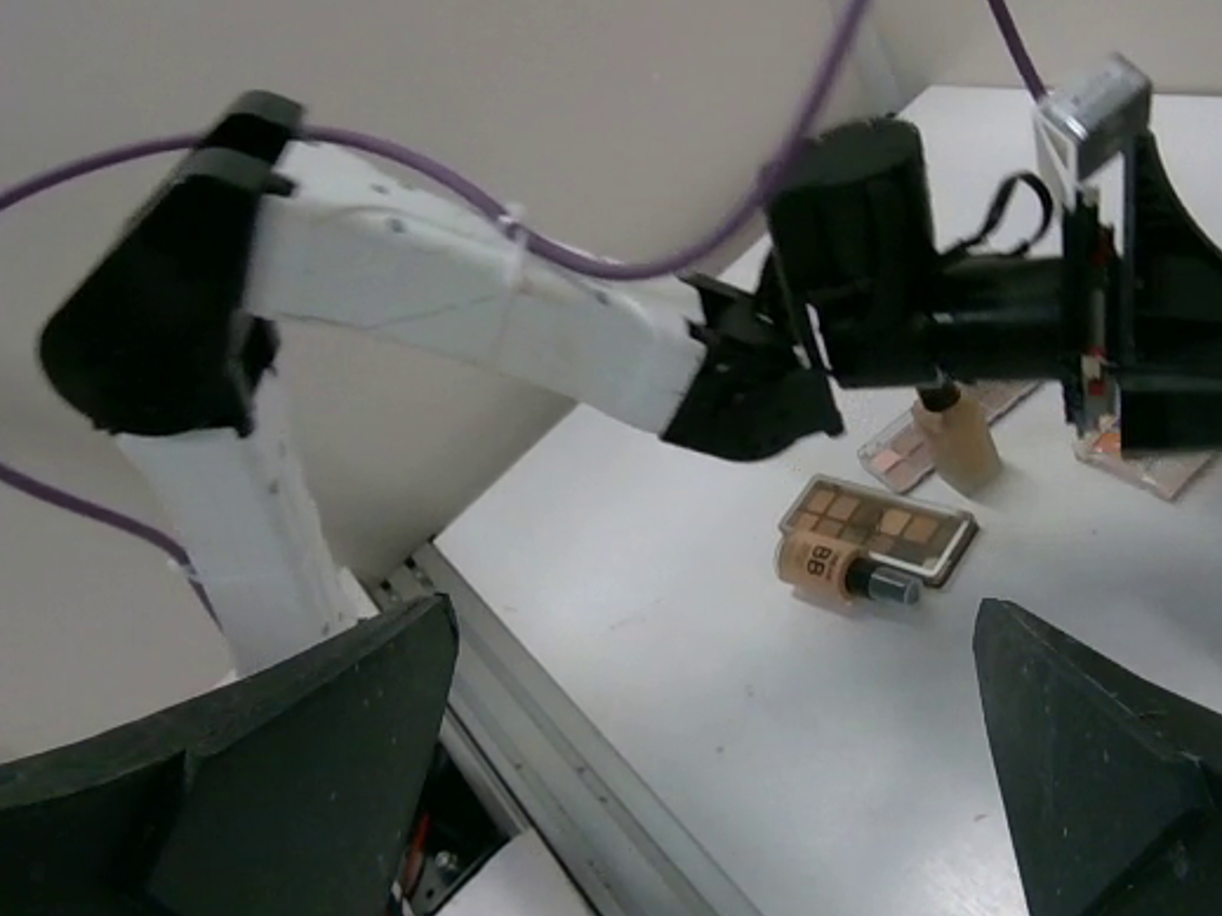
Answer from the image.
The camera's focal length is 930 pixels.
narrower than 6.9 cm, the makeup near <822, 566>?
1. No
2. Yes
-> 2
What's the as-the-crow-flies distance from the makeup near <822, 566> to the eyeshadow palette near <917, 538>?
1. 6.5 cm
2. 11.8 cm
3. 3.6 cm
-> 1
